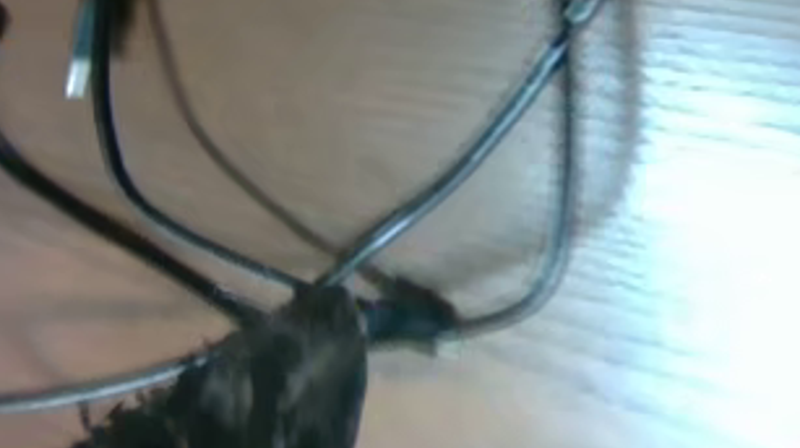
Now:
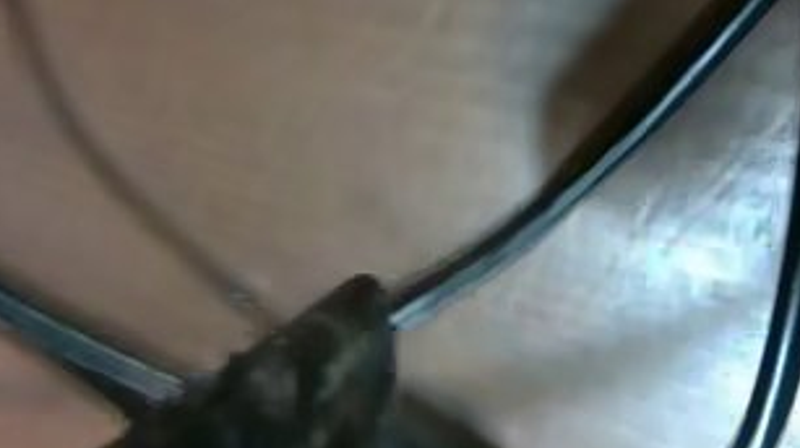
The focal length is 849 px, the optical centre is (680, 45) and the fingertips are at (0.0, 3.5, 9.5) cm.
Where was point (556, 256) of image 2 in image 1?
[479, 187]
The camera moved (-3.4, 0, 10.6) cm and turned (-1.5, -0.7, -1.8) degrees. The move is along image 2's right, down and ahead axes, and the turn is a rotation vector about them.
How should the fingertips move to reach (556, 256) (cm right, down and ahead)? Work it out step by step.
Same point in image 1: (479, 187)
Lens distortion: small
With the camera's turn undone = (479, 187) rotated by (1.5, 0.7, 1.8) degrees = (487, 158)
Disparity in y = 158 - 256 = -98 px
Pixels from centre = 158 - 45 = 113 px
Depth = (focal length * move down - pixels from centre * move ahead) / disparity = (849 * 0 - 113 * 10.6) / (-98) = (0 - 1197.8) / (-98) = -1197.8 / (-98) = 12.2 cm
Right of the camera = (x - centre x) * depth / focal length = (556 - 680) * 12.2 / 849 = -1.8 cm
Down from the camera = (y - centre y) * depth / focal length = (256 - 45) * 12.2 / 849 = 3.0 cm
From the fingertips = (right, down, depth) - fingertips = (-1.8, 3.0, 12.2) - (0.0, 3.5, 9.5) = (-1.8, -0.5, 2.7) cm
Would closing now pinch that exact spot? no
